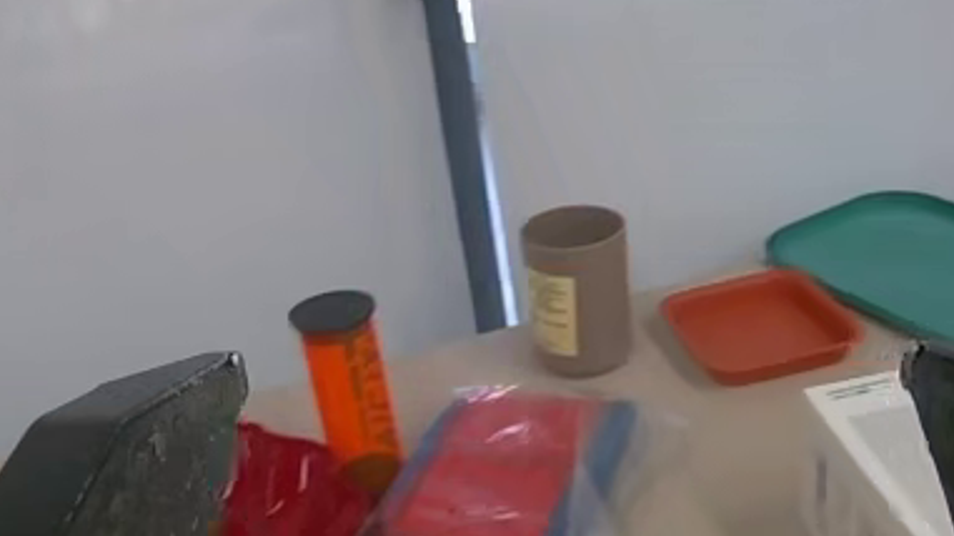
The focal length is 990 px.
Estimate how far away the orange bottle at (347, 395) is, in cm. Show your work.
Real size ≈ 4.6 cm
Edges: (316, 405), (386, 385)
Apparent size = sqrt((386 - 316)^2 + (405 - 385)^2) = 73 px
Distance from the camera = focal length * real size / apparent size = 990 * 4.6 / 73 = 62.4 cm
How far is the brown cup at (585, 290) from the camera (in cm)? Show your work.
Real size ≈ 7.8 cm
Edges: (527, 295), (630, 287)
Apparent size = sqrt((630 - 527)^2 + (295 - 287)^2) = 103 px
Distance from the camera = focal length * real size / apparent size = 990 * 7.8 / 103 = 75.0 cm
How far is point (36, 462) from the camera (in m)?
0.071
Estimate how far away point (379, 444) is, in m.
0.649
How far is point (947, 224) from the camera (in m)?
0.937
